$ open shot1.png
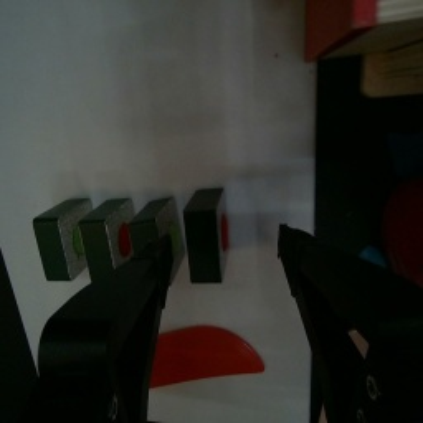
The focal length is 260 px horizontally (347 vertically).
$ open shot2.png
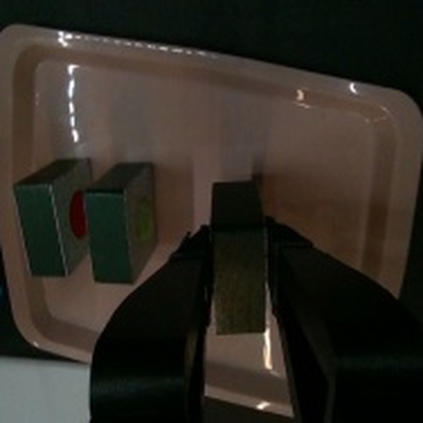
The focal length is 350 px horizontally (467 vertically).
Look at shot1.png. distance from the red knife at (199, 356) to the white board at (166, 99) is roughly 15.7 centimeters
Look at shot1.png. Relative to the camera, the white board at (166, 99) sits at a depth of 17.0 centimeters.
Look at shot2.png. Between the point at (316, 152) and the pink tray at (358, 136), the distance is 2.0 centimeters.
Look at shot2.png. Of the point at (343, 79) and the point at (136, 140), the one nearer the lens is the point at (343, 79).
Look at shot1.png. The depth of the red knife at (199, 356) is 22.1 centimeters.
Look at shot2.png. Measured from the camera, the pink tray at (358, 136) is 16.4 centimeters away.
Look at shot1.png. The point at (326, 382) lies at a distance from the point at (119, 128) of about 16.6 centimeters.
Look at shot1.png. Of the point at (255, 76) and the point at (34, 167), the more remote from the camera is the point at (34, 167).
